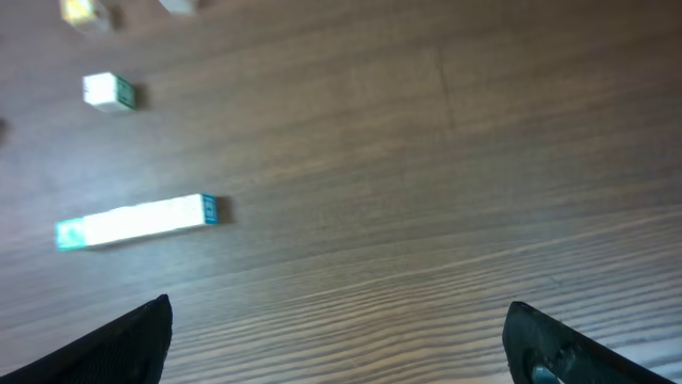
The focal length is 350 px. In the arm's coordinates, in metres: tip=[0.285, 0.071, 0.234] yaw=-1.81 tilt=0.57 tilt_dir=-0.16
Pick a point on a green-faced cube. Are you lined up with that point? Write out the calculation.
Green-faced cube: pixel (108, 90)
Going straight down, the gripper lands at: (352, 262)
Offset right in the picture ~ -0.250 m
Offset up in the picture ~ 0.171 m
Picture right, in the arm's axes = (cos(yaw), sin(yaw)) = (cos(-1.81), sin(-1.81)) = (-0.237, -0.972)
Picture up, in the arm's axes = (-sin(yaw), cos(yaw)) = (0.972, -0.237)
Move = offset right * picture right + offset up * picture up = -0.250 * (-0.237, -0.972) + 0.171 * (0.972, -0.237) = (0.225, 0.202) m
Target = tip + move = (0.285, 0.071) + (0.225, 0.202) = (0.510, 0.273) m
Distance to move = sqrt(0.225**2 + 0.202**2) = 0.302 m
Lined up (within 0.02 m)? 0.302 >= 0.02, so no
